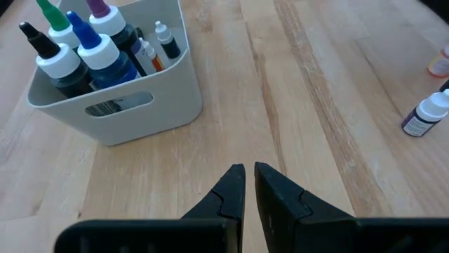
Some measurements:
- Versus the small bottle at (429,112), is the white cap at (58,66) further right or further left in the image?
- left
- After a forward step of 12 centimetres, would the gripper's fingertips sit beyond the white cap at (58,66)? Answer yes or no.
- yes
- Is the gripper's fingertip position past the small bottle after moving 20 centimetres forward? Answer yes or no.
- yes
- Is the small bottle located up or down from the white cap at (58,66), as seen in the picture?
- down
